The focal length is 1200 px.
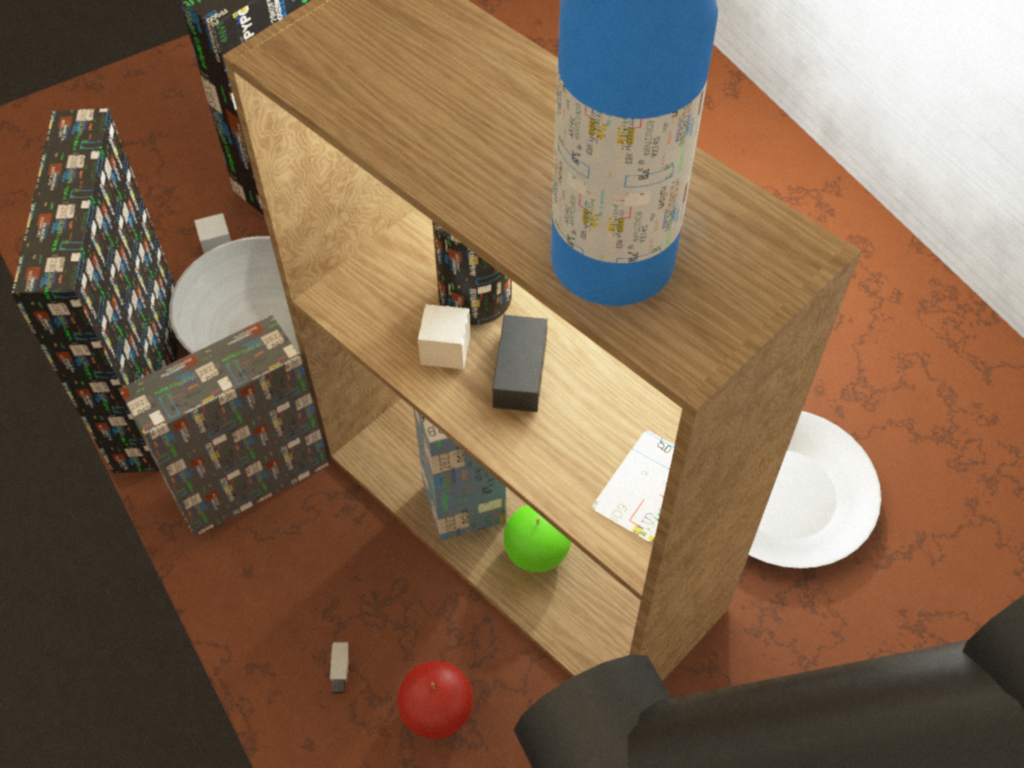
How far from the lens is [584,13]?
55.6 centimetres

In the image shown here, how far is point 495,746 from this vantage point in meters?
1.114

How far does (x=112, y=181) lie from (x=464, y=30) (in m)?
0.462

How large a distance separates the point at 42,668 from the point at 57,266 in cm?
114.3

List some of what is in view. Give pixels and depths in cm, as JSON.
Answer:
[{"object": "plug", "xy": [339, 666], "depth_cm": 114.9}, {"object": "card", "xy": [638, 487], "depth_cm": 94.7}]

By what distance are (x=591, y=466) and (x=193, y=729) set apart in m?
1.198

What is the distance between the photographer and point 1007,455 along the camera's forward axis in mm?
1287

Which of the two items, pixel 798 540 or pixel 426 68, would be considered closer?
pixel 426 68

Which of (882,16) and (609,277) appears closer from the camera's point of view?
(609,277)

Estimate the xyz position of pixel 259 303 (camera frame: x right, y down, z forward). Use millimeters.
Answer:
(-295, -94, 1397)

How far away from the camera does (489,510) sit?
119.9 cm

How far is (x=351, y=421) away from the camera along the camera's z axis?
49.78 inches

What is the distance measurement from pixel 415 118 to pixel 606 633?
580 mm

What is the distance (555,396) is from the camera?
99.6cm

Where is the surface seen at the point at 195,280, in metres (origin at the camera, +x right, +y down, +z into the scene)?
(-0.361, -0.118, 1.364)

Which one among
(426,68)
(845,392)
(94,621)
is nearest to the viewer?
(426,68)

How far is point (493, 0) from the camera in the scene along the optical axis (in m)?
1.704

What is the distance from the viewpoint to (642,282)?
2.281ft
